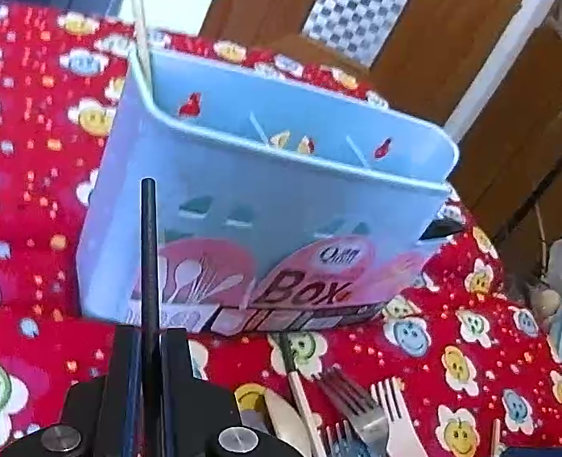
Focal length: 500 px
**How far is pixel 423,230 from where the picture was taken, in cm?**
24.6 centimeters

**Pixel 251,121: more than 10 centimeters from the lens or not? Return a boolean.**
true

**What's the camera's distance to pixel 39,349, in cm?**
18.7 centimeters

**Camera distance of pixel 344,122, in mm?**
260 millimeters

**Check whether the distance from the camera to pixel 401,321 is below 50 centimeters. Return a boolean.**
true

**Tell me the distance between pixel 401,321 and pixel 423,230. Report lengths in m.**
0.092 meters

